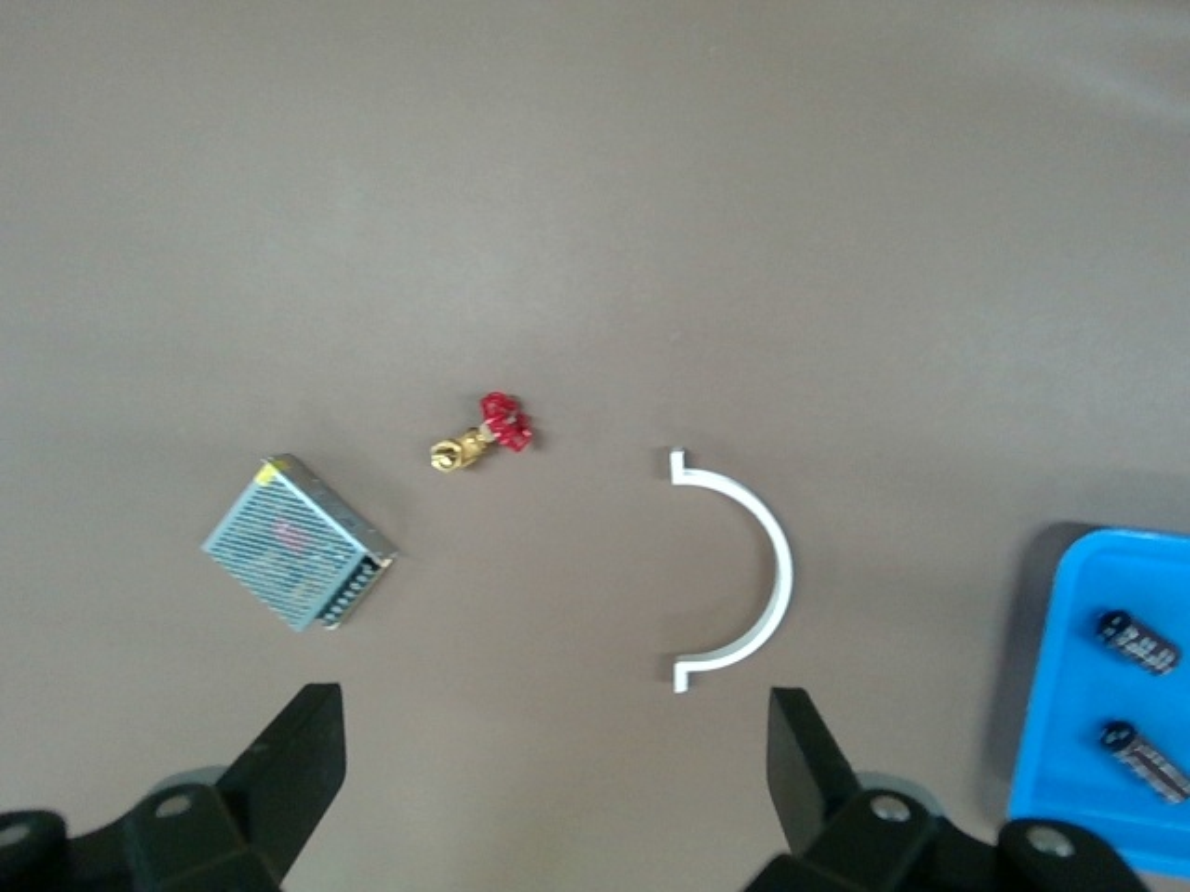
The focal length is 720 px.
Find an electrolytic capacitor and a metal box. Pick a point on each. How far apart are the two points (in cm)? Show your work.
Electrolytic capacitor: at (1122, 738), depth ≈ 55.2 cm
Metal box: at (290, 539), depth ≈ 59.8 cm
Difference in the image plane ≈ 67.8 cm
Depth difference = 59.8 − 55.2 = 4.6 cm
Total distance = √(difference in the image plane² + depth difference²) = √(67.8² + 4.6²) = 68.0 cm
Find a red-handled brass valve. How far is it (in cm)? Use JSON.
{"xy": [506, 422], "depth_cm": 55.4}
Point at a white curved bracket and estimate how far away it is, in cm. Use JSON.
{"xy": [750, 642], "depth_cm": 57.1}
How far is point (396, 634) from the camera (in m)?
0.633
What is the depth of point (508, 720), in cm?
63.2
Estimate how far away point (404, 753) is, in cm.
64.9
